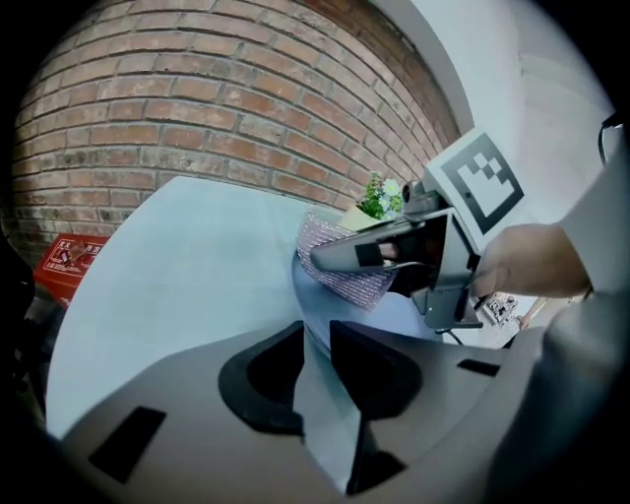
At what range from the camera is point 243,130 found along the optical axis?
0.916 feet

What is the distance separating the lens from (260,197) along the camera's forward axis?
0.35m

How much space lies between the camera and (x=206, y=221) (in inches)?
7.73

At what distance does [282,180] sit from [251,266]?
0.32 meters

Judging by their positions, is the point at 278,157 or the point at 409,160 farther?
the point at 409,160

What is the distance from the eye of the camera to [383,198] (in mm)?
277

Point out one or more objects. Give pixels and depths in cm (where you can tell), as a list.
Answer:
- plate (400,315)
- scrubber (345,265): 12.7 cm

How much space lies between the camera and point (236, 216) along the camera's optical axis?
0.24 meters

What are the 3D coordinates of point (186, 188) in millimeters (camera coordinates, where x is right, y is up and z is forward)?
(-271, 132, 243)

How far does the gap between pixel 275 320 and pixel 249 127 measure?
16.18 inches

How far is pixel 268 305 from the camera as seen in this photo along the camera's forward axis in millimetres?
143

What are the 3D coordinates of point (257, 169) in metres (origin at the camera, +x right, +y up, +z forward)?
(-0.154, 0.219, 0.357)

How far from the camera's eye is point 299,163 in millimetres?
391

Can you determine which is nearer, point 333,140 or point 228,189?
point 228,189

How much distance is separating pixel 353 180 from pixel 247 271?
1.588 ft

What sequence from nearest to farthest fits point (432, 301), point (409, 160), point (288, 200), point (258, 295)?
point (432, 301) < point (258, 295) < point (288, 200) < point (409, 160)

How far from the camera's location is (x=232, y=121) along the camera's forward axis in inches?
10.03

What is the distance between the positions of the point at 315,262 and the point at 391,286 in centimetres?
9.5
